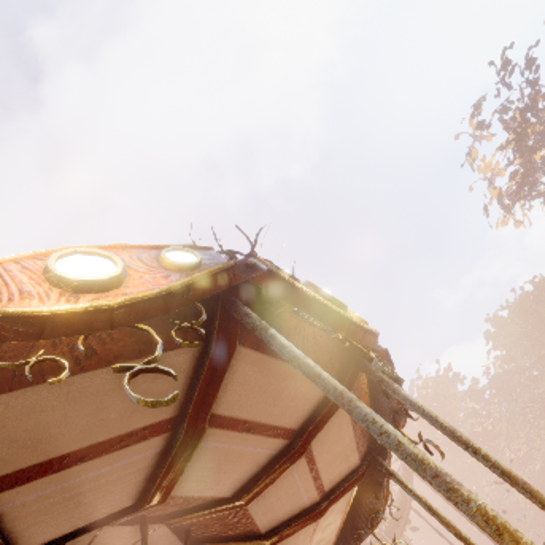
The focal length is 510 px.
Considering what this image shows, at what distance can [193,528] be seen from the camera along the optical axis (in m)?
4.88

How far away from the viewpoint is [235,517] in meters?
4.78

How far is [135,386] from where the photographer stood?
3.00 metres

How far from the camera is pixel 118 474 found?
10.6 ft

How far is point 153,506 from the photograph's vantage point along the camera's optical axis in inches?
147

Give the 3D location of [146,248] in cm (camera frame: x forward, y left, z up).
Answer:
(301, 76, 14)

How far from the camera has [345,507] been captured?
20.3ft

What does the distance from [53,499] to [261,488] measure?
204cm

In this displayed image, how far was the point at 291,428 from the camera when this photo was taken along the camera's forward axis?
4391mm

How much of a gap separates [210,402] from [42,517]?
1244 mm

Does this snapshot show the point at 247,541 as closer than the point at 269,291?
No

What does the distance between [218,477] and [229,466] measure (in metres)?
0.13

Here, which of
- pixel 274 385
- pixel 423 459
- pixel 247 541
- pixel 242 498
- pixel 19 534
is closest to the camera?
pixel 423 459

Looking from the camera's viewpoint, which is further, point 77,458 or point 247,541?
point 247,541

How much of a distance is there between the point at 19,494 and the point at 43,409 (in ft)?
1.88

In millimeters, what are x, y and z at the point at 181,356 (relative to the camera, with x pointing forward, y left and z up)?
(3154, 581, -537)

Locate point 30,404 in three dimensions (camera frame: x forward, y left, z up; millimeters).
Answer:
(2574, 1282, -701)

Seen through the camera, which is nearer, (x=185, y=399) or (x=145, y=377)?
(x=145, y=377)

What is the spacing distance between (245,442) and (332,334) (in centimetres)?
121

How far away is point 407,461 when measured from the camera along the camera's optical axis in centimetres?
233

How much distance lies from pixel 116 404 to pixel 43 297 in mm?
952

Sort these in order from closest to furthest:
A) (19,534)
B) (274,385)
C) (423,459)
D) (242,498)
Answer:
(423,459) < (19,534) < (274,385) < (242,498)

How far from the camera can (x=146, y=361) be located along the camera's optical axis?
2262 millimetres
